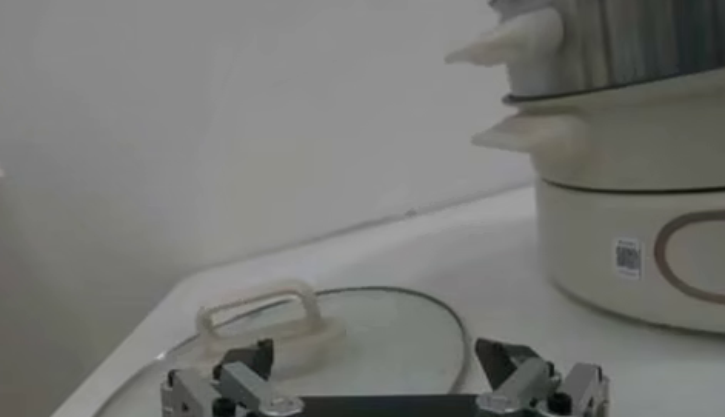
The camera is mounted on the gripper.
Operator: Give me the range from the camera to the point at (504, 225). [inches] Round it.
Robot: 23
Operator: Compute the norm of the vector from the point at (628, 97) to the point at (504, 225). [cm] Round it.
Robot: 33
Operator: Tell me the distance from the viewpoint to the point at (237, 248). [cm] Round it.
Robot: 74
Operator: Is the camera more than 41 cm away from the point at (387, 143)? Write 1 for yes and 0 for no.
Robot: 1
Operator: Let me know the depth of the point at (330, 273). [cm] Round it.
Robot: 58
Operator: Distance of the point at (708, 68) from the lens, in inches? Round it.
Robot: 9
